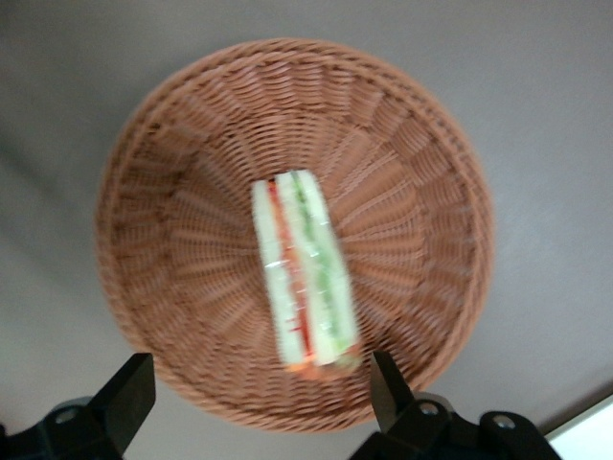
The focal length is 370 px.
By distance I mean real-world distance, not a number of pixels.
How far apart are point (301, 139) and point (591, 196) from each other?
236 mm

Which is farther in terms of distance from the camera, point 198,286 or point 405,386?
point 198,286

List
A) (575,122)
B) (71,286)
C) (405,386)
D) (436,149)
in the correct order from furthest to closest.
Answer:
(71,286) → (575,122) → (436,149) → (405,386)

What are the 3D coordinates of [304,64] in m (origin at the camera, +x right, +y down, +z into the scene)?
(-0.003, -0.116, 0.252)

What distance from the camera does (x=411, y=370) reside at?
28.8 cm

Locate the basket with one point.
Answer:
(183, 144)

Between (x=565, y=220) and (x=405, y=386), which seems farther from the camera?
(x=565, y=220)

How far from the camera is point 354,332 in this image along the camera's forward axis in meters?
0.21

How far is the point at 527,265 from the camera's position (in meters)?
0.31

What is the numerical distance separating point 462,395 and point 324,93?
0.29 meters

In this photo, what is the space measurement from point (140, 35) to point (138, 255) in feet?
0.58

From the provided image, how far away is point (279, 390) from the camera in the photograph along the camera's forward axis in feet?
1.03

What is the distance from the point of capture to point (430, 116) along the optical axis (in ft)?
0.80

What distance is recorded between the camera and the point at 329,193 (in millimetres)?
300

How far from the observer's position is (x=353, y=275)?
0.31 metres

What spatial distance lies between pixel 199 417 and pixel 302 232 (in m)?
0.25

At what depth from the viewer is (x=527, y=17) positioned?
273 mm

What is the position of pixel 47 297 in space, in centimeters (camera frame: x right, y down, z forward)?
(-25.3, 6.1, 35.7)

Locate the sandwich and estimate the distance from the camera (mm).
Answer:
(305, 271), 222 mm
